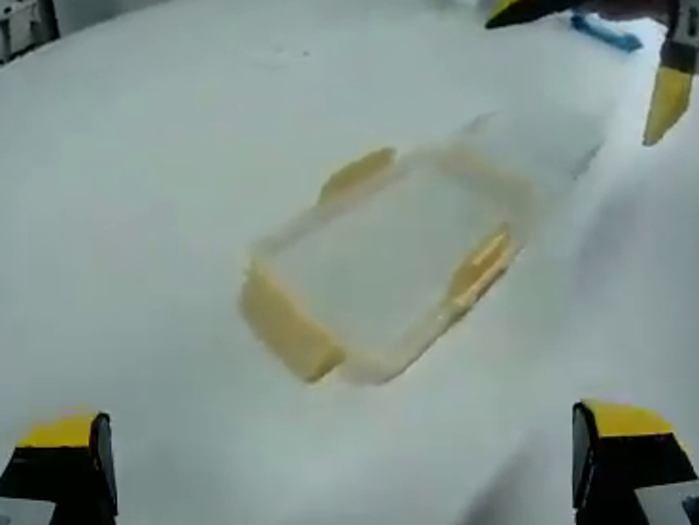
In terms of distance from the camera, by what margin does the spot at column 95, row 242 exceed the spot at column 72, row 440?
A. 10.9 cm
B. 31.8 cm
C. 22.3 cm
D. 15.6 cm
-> D
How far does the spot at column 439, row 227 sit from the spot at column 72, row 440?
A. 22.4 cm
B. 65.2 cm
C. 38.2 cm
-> A
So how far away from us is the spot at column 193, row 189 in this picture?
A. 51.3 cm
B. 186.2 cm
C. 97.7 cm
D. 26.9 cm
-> D
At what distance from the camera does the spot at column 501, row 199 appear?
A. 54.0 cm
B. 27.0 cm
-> B
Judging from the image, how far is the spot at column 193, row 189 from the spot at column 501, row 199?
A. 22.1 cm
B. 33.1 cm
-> A
